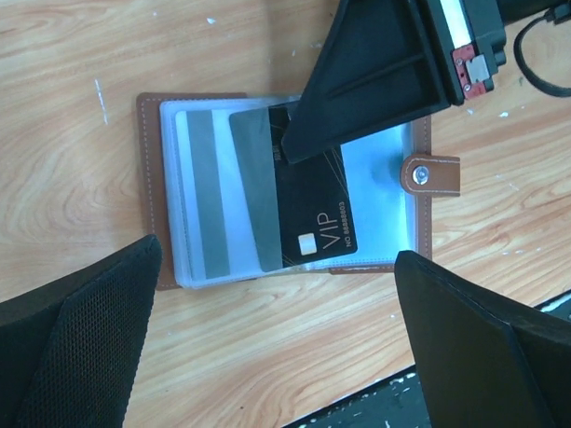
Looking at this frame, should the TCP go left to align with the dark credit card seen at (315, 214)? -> No
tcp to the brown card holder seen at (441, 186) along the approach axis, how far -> 6.5 centimeters
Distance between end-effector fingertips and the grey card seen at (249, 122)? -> 8.5 centimeters
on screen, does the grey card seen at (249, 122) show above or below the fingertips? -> Above
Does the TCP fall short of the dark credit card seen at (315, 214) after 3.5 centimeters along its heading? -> Yes
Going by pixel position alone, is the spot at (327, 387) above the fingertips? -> No
